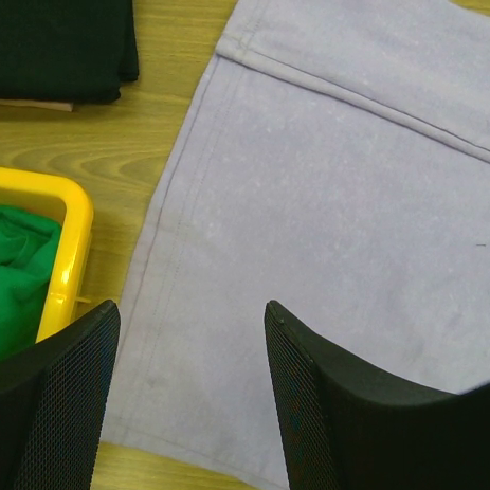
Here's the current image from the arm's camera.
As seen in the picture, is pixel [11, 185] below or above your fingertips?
above
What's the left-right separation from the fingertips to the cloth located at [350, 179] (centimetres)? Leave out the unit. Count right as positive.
10.5
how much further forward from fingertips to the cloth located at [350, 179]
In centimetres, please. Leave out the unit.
14.2
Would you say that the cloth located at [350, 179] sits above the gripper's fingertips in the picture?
yes
